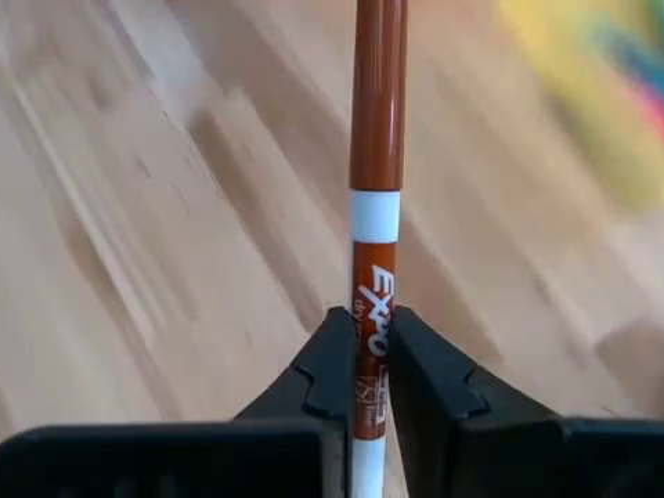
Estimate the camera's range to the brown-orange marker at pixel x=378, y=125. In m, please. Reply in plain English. Close to 0.092 metres.
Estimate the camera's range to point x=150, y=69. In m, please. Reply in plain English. Close to 0.300 metres.
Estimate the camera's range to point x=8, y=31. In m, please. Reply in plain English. Close to 0.315 metres.
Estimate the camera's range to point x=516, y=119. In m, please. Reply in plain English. Close to 0.272 metres.
